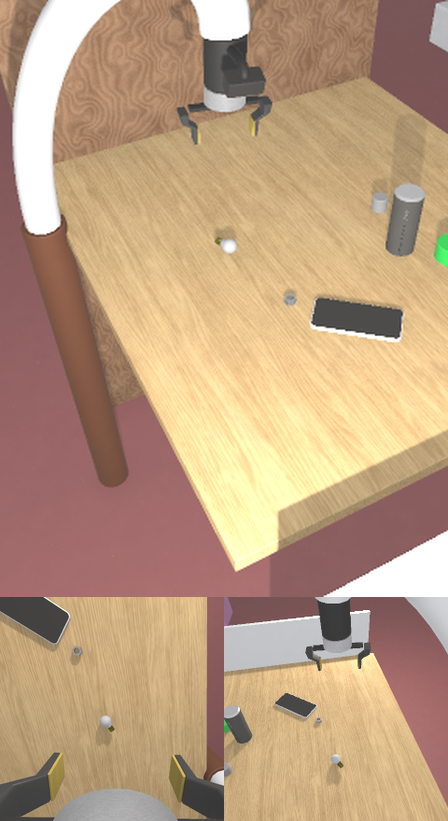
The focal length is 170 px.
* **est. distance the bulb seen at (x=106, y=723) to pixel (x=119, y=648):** 177 millimetres
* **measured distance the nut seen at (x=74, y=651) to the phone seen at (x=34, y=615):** 105 millimetres
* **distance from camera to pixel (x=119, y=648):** 390 millimetres
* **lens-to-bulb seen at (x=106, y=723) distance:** 415 millimetres
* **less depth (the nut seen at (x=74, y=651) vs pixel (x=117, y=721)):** The nut seen at (x=74, y=651)
